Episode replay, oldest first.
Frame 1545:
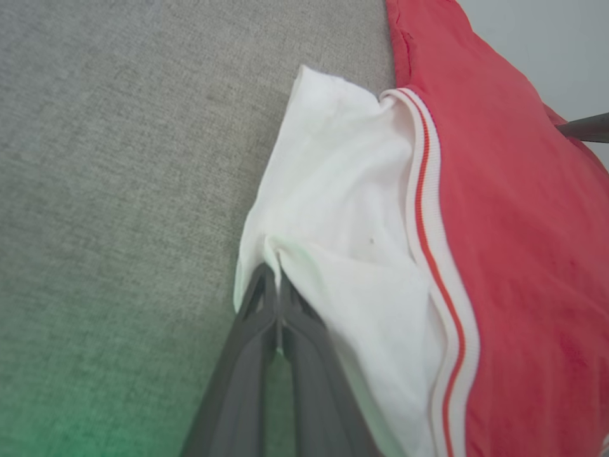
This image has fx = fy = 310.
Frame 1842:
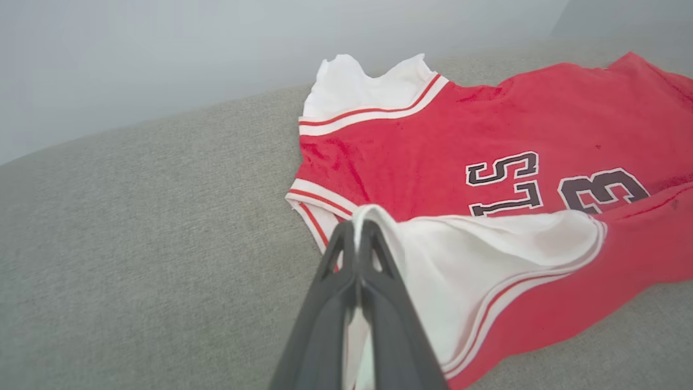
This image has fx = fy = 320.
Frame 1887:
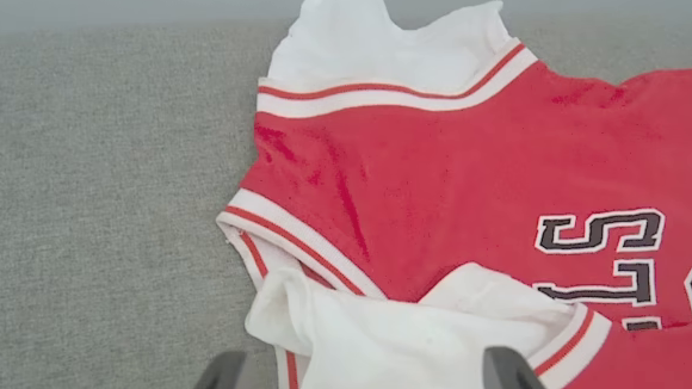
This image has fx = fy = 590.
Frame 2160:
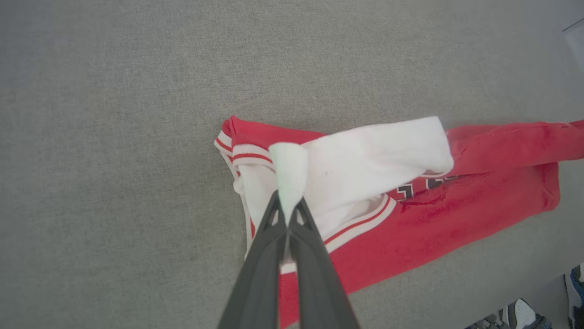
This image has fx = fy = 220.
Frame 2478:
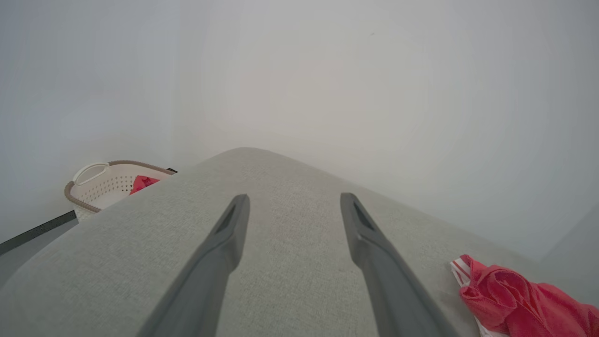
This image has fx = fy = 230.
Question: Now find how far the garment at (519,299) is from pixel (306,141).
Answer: 498 millimeters

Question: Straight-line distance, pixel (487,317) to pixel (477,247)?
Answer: 157 millimeters

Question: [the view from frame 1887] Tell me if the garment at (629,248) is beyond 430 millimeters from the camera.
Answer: no

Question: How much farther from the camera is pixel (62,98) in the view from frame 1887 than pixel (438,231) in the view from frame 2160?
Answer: 84 millimeters

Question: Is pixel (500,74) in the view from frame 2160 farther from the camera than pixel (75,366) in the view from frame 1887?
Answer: yes

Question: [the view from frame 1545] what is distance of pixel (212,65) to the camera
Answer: 111 millimeters

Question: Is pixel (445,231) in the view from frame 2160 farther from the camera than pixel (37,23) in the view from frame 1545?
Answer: yes

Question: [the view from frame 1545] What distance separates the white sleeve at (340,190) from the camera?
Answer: 116 millimeters

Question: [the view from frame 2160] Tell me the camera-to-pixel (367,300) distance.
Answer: 225 millimeters

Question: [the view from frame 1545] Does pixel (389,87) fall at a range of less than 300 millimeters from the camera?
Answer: yes

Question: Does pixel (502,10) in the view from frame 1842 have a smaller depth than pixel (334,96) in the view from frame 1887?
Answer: no

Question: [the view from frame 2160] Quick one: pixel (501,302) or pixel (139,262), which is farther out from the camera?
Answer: pixel (501,302)

